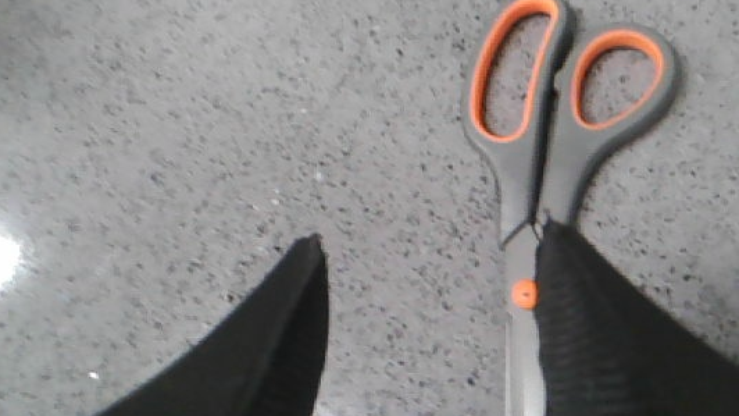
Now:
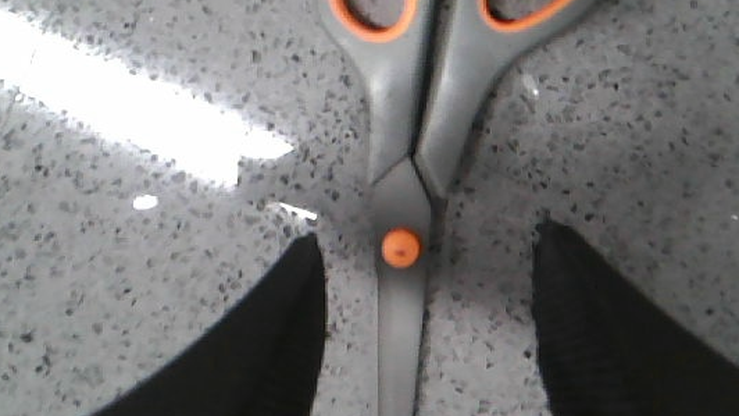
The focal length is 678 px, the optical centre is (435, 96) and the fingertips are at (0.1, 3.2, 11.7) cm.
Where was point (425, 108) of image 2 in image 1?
[540, 187]
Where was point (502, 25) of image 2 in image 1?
[590, 125]
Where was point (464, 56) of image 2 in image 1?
[565, 146]
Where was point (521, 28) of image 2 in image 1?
[605, 126]
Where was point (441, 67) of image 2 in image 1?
[550, 157]
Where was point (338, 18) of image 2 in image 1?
[478, 130]
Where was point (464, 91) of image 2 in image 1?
[566, 169]
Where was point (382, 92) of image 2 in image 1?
[508, 175]
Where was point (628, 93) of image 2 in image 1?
[704, 178]
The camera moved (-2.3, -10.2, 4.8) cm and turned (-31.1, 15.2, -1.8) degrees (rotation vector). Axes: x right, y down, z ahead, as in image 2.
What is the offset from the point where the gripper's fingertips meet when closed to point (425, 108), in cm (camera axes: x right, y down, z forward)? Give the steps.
Same point in image 1: (540, 187)
Lens distortion: small
Corrected for the turn = (540, 187) rotated by (31.1, -15.2, 1.8) degrees = (359, -199)
Parallax in y = -199 − 108 = -307 px
Pixels from centre = -199 − 96 = -295 px
Depth = (focal length × move down − pixels from centre × move ahead) / parallax = (678 × (-10.2) − (-295) × 4.8) / (-307) = (-6915.6 − (-1416)) / (-307) = -5499.6 / (-307) = 17.9 cm
Right of the camera = (x − centre x) × depth / focal length = (425 − 435) × 17.9 / 678 = -0.3 cm
Down from the camera = (y − centre y) × depth / focal length = (108 − 96) × 17.9 / 678 = 0.3 cm
From the fingertips = (right, down, depth) − fingertips = (-0.3, 0.3, 17.9) − (0.1, 3.2, 11.7) = (-0.4, -2.9, 6.2) cm
If I closed now, would that point be between the fingertips? no
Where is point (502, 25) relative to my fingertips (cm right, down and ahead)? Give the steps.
Same point in image 1: (590, 125)
Lens distortion: small
Corrected for the turn = (590, 125) rotated by (31.1, -15.2, 1.8) degrees = (416, -269)
Parallax in y = -269 − 25 = -294 px
Pixels from centre = -269 − 96 = -365 px
Depth = (focal length × move down − pixels from centre × move ahead) / parallax = (678 × (-10.2) − (-365) × 4.8) / (-294) = (-6915.6 − (-1752)) / (-294) = -5163.6 / (-294) = 17.6 cm
Right of the camera = (x − centre x) × depth / focal length = (502 − 435) × 17.6 / 678 = 1.7 cm
Down from the camera = (y − centre y) × depth / focal length = (25 − 96) × 17.6 / 678 = -1.8 cm
From the fingertips = (right, down, depth) − fingertips = (1.7, -1.8, 17.6) − (0.1, 3.2, 11.7) = (1.6, -5.0, 5.9) cm
If I closed now, would that point be between the fingertips? no
